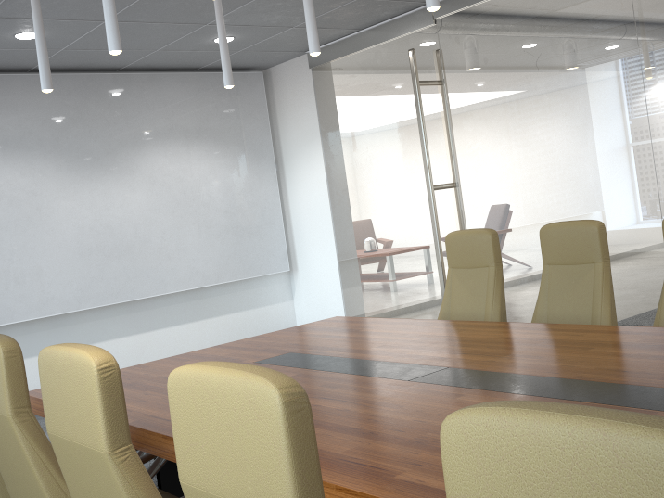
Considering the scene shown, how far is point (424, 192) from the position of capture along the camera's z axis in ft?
27.4

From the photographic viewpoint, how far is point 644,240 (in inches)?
260

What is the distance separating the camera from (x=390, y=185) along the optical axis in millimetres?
8710

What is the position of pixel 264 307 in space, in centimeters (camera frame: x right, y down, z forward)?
(-83, 72, 1011)

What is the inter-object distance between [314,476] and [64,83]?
774cm

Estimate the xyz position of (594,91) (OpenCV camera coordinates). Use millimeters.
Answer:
(2137, -1284, 6733)

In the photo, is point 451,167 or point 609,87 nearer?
point 609,87

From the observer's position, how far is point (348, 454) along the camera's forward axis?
8.75 feet

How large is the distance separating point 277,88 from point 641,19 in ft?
15.8

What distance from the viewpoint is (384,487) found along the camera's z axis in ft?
7.64

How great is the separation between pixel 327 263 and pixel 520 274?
2.81 meters

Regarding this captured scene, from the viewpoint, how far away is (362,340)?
480cm

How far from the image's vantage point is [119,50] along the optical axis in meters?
4.16

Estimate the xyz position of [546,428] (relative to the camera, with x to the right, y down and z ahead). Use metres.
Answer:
(0.26, 0.22, 1.01)

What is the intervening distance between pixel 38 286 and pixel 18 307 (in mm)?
288

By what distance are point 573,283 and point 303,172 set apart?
17.4 feet

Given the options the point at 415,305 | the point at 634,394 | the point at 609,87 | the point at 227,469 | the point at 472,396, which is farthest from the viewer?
the point at 415,305

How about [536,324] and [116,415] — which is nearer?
[116,415]

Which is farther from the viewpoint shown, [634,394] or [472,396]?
[472,396]

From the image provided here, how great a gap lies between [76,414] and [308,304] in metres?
7.97

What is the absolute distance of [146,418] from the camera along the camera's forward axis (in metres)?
3.53

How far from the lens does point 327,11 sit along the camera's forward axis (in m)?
7.62

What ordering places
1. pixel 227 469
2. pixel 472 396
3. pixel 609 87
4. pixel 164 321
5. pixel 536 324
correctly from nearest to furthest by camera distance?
pixel 227 469 → pixel 472 396 → pixel 536 324 → pixel 609 87 → pixel 164 321
